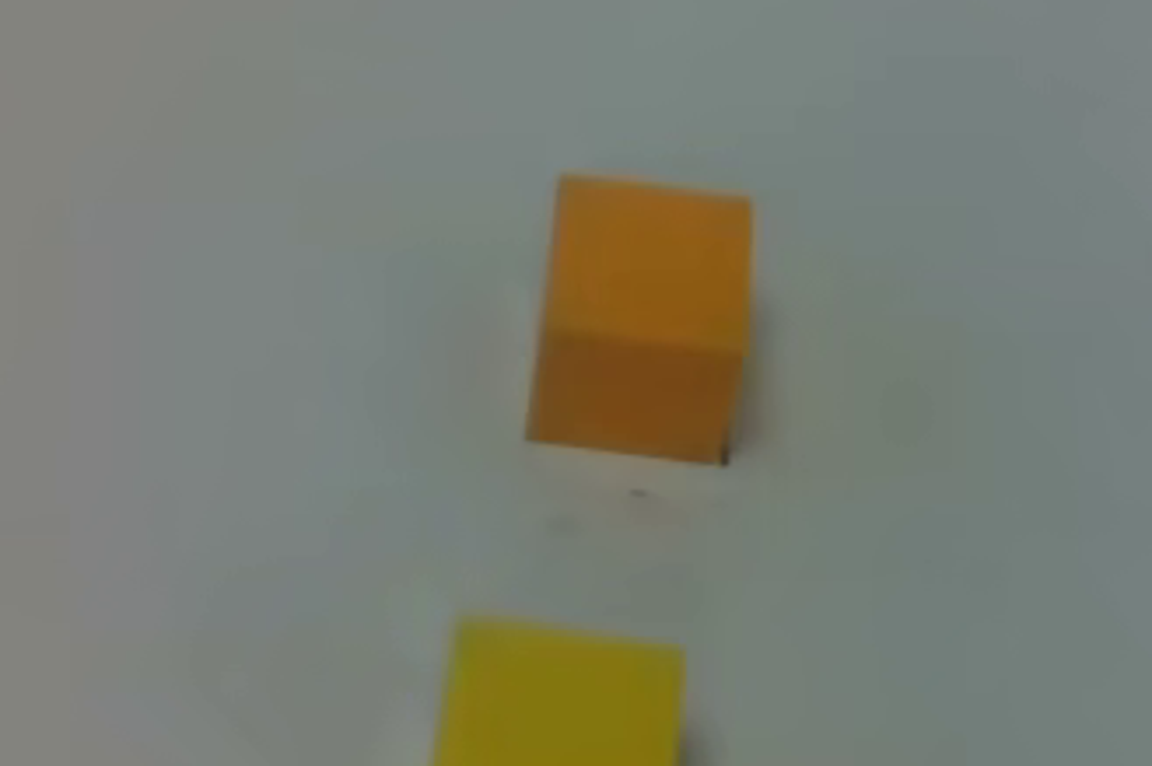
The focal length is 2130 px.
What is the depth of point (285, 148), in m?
0.481
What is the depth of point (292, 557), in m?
0.416
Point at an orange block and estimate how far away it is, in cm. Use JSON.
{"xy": [646, 323], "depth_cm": 41.6}
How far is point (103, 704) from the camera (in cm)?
38.8
